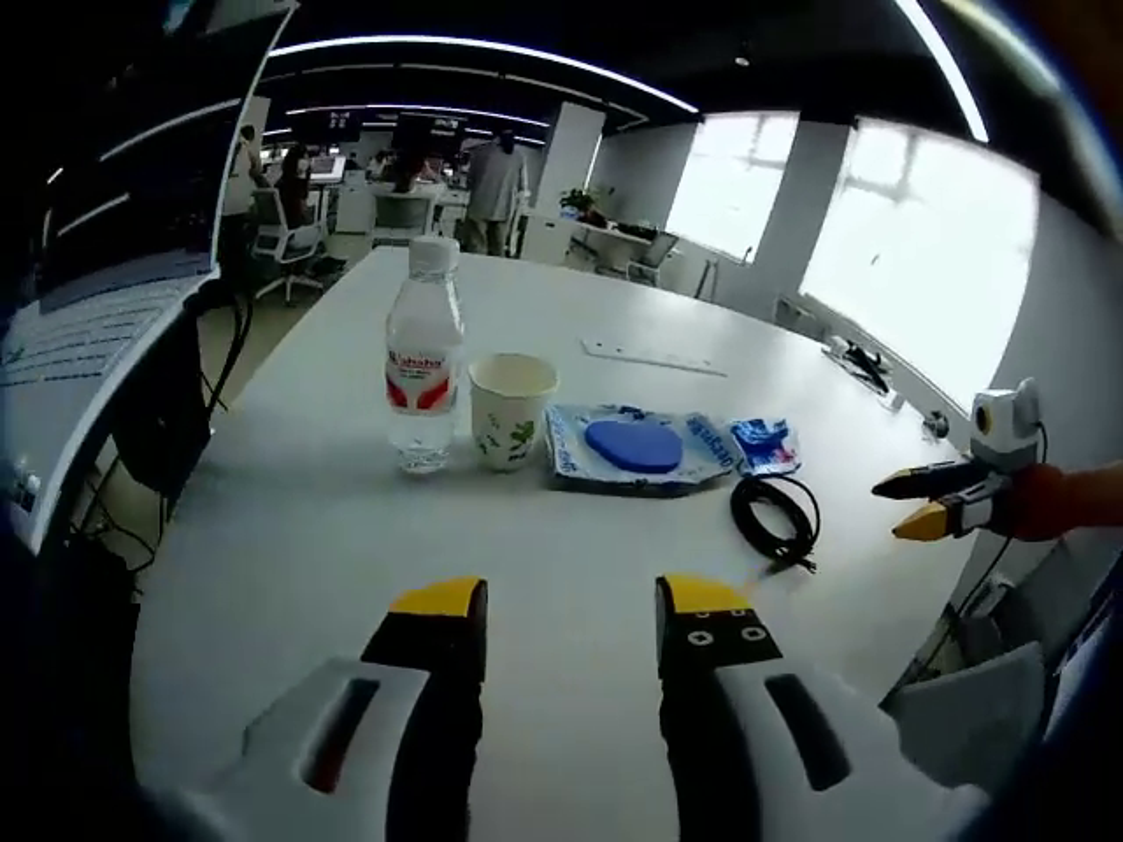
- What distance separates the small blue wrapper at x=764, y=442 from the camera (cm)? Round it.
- 43 cm
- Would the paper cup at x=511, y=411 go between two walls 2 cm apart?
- no
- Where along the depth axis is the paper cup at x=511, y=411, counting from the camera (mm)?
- 262 mm
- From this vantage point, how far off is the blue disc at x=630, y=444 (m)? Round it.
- 0.36 m
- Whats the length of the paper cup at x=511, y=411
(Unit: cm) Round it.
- 10 cm
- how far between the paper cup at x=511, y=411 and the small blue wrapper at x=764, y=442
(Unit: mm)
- 337 mm
